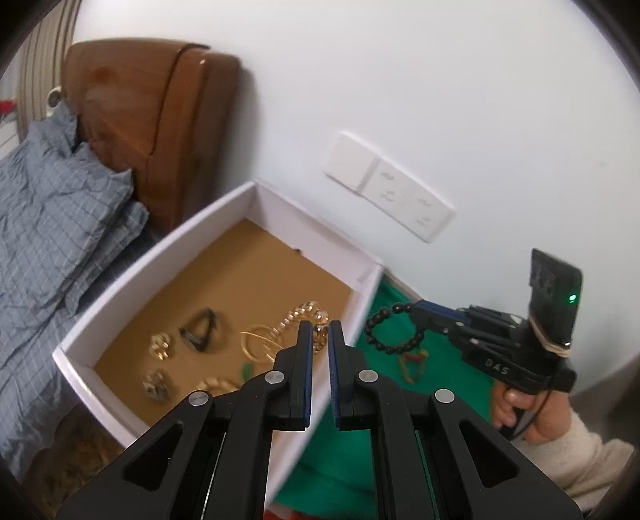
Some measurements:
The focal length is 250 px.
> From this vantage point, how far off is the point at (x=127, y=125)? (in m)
Around 0.461 metres
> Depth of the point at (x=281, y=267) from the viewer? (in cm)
Around 49.5 centimetres
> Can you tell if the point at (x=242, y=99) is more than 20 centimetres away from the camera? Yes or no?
Yes
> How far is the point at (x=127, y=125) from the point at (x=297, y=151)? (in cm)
Around 52.7 centimetres
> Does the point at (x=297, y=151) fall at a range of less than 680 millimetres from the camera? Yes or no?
Yes
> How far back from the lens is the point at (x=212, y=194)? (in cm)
Around 62.7 centimetres
